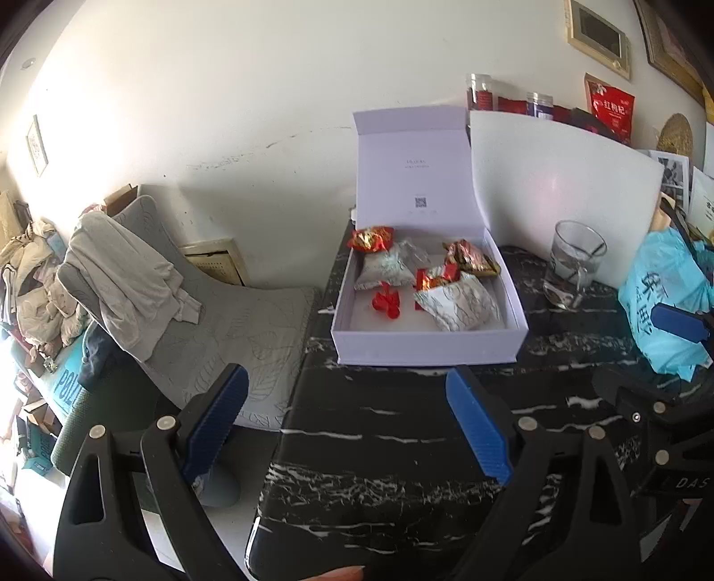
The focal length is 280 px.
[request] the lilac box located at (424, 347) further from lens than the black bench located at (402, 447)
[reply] Yes
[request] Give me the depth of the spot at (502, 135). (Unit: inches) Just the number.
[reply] 13.1
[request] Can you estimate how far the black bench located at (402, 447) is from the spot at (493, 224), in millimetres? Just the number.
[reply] 380
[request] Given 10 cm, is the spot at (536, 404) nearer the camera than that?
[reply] No
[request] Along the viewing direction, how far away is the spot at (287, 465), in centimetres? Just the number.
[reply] 24.2
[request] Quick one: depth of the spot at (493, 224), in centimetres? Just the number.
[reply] 41.9
